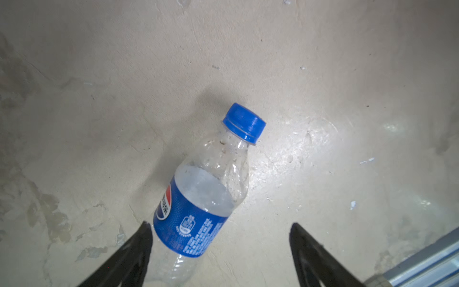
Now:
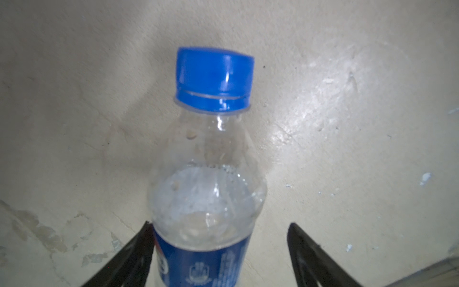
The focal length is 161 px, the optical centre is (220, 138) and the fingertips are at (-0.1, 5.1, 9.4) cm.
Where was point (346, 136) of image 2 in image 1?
[306, 168]
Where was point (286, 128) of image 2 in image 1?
[270, 157]
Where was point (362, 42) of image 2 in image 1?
[313, 116]
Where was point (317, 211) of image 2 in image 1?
[287, 222]
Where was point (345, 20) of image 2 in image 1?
[304, 104]
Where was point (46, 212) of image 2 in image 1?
[69, 199]
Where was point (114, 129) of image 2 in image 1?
[157, 139]
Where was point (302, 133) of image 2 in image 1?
[279, 162]
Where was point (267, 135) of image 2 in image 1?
[258, 160]
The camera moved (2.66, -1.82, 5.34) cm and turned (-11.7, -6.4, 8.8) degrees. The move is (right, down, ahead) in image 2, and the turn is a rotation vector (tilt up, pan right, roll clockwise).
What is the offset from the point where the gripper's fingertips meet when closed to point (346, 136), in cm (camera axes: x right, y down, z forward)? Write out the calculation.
Same point in image 1: (306, 168)
Lens distortion: small, but non-square pixels can throw off triangulation
Depth by eye ≈ 10.6 cm
Right of the camera = (x - centre x) · depth / focal length = (346 - 220) · 10.6 / 161 = 8.3 cm
Down from the camera = (y - centre y) · depth / focal length = (136 - 138) · 10.6 / 161 = -0.1 cm
From the fingertips = (right, down, depth) - fingertips = (8.3, -0.1, 10.6) - (-0.1, 5.1, 9.4) = (8.4, -5.2, 1.2) cm
Between the fingers? no
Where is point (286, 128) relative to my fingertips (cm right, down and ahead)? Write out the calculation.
Same point in image 1: (270, 157)
Lens distortion: small, but non-square pixels can throw off triangulation
Depth by eye ≈ 10.5 cm
Right of the camera = (x - centre x) · depth / focal length = (286 - 220) · 10.5 / 161 = 4.3 cm
Down from the camera = (y - centre y) · depth / focal length = (128 - 138) · 10.5 / 161 = -0.7 cm
From the fingertips = (right, down, depth) - fingertips = (4.3, -0.7, 10.5) - (-0.1, 5.1, 9.4) = (4.4, -5.8, 1.1) cm
Between the fingers? no
